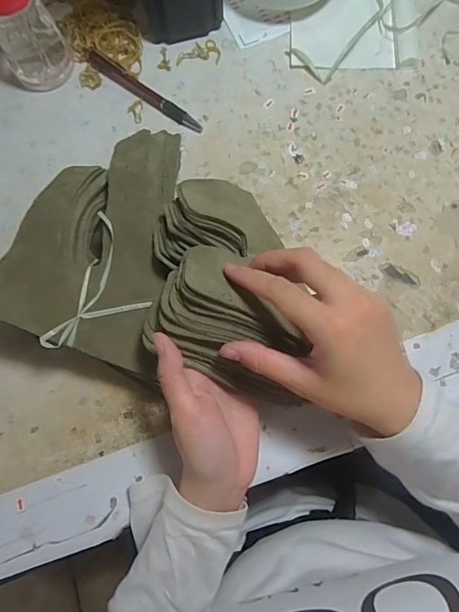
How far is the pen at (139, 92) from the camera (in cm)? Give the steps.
Opposite edges: (88, 54), (201, 130)
True size parallel to the image plane ≈ 13.2 cm
Size in the image = √((201 − 88)² + (130 − 54)²) = 136 px
Focal length ≈ 430 px
Distance from the camera = focal length × true size / size in the image = 430 × 13.2 / 136 = 41.7 cm
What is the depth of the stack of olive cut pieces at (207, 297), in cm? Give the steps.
Opposite edges: (228, 182), (230, 391)
True size parallel to the image plane ≈ 14.9 cm
Size in the image = √((230 − 228)² + (391 − 182)²) = 209 px
Distance from the camera = focal length × true size / size in the image = 430 × 14.9 / 209 = 30.7 cm
